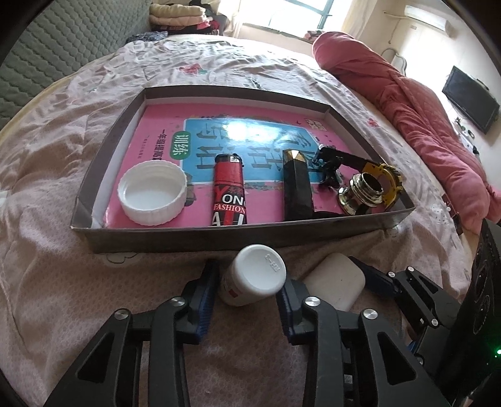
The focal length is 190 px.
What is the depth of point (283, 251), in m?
0.138
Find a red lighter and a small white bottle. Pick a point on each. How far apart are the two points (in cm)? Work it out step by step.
Red lighter: pixel (230, 194), depth ≈ 13.7 cm
Small white bottle: pixel (254, 275), depth ≈ 8.5 cm
Offset across the image ≈ 4.5 cm
Depth offset = 13.7 − 8.5 = 5.2 cm
Straight-line distance = √(offset across the image² + depth offset²) = √(4.5² + 5.2²) = 6.9 cm
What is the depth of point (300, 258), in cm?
14.1
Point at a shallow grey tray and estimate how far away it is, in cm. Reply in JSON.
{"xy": [219, 239], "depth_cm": 10.6}
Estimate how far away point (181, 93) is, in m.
0.221
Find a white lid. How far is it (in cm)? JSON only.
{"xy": [152, 197], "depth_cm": 11.9}
